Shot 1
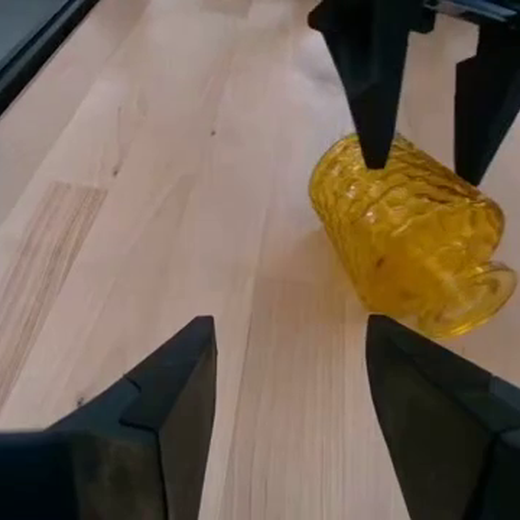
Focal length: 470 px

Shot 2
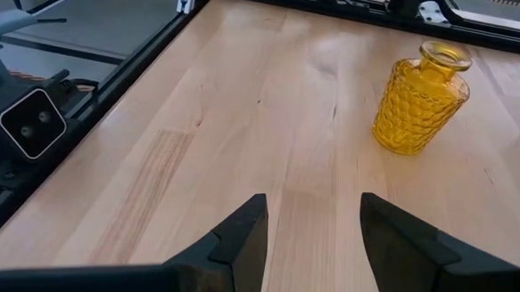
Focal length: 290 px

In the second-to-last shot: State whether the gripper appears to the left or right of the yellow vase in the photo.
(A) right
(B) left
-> B
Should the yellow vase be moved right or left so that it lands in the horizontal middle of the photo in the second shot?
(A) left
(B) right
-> A
